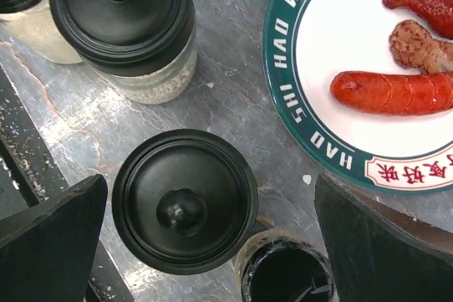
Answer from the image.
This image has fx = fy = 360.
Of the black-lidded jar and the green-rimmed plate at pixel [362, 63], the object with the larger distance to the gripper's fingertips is the green-rimmed plate.
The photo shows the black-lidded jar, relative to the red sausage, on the left.
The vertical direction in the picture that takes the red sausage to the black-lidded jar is down.
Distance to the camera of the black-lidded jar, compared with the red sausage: closer.
